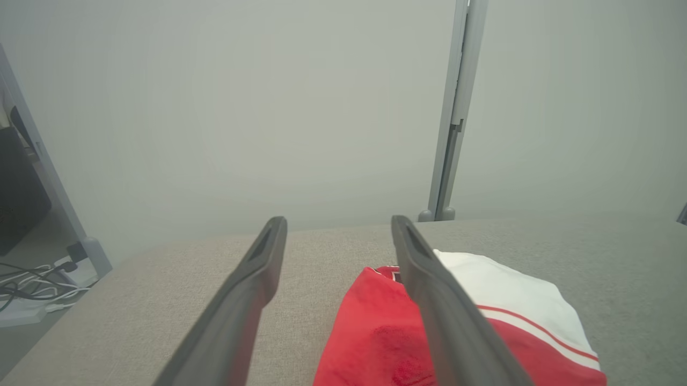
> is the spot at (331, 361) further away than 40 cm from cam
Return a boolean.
false
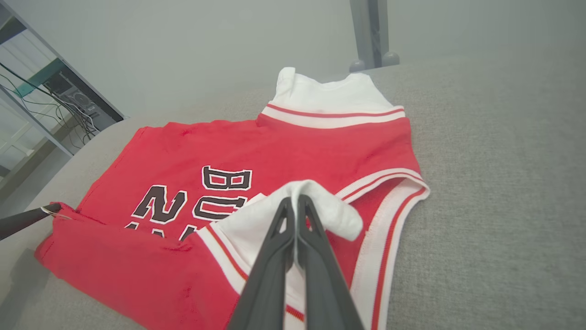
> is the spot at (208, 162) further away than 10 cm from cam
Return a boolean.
true
